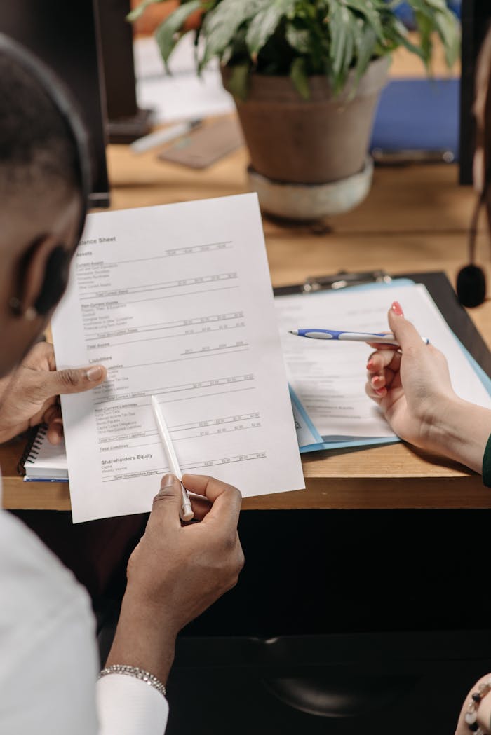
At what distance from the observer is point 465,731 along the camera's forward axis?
71 centimetres

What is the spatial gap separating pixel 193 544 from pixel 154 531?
0.04m

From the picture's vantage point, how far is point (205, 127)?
5.45ft

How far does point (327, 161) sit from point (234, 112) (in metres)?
0.59

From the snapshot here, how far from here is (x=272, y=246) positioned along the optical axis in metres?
1.22

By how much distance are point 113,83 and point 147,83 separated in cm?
34

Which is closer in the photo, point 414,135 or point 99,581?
point 99,581

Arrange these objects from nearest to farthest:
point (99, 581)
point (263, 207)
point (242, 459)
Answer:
point (242, 459), point (99, 581), point (263, 207)

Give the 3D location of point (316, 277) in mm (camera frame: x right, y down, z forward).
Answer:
(104, -133, 1101)

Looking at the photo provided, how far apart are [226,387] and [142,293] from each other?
14 cm

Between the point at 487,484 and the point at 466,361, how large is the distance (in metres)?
0.19

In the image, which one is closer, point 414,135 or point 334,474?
point 334,474

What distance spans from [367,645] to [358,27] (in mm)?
833

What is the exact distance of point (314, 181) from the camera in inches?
49.4

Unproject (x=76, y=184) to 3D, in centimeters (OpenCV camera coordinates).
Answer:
(-11, -12, 50)

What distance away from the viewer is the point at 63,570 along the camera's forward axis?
1.59ft

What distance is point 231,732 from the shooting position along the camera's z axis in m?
0.82

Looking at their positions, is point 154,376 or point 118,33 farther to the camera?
point 118,33

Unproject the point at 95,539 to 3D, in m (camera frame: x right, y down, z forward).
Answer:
(-0.22, 0.25, 1.09)

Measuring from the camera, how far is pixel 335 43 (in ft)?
3.40

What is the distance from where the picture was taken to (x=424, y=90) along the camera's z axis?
1.82 metres

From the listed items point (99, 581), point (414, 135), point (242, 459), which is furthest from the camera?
point (414, 135)

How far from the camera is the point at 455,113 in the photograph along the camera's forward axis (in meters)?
1.67
